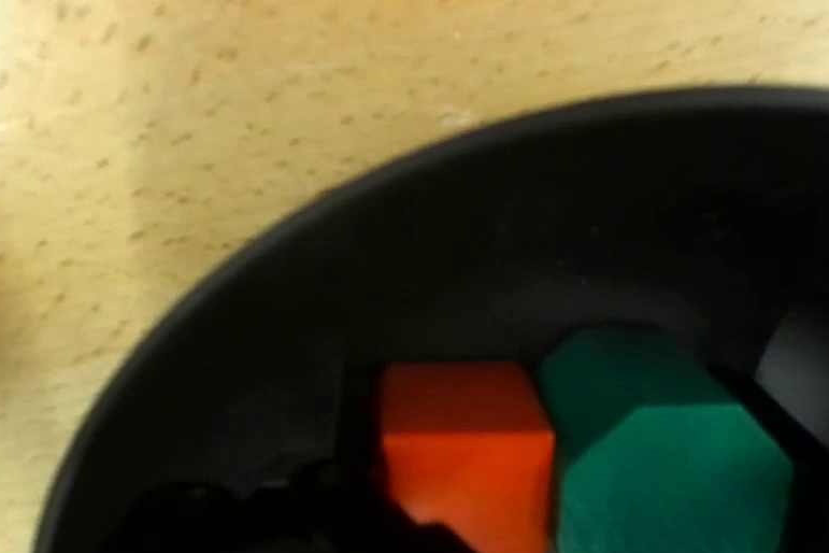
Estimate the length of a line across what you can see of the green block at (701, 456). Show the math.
Actual span ≈ 3.6 cm
Endpoints: (559, 473), (780, 448)
Span in pixels = sqrt((780 - 559)^2 + (473 - 448)^2) = 222 px
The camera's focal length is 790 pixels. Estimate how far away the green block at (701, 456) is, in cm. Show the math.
Depth = focal length * actual span / span in pixels = 790 * 3.6 / 222 = 12.8 cm
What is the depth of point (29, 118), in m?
0.138
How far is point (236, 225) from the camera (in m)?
0.147
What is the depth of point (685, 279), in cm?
14.7
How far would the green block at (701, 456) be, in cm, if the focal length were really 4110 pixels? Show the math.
Depth = focal length * actual span / span in pixels = 4110 * 3.6 / 222 = 66.6 cm
